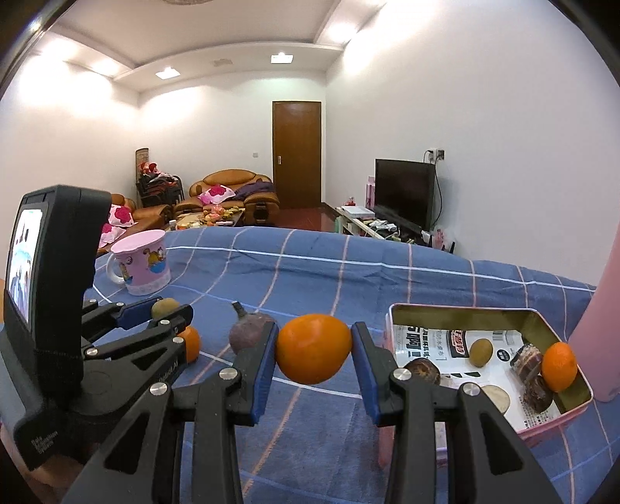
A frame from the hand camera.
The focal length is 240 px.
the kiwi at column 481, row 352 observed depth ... 0.18 m
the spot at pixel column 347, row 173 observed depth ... 3.14 m
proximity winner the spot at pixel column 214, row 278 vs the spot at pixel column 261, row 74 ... the spot at pixel column 214, row 278
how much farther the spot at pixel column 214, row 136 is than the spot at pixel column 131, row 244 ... 3.22 m
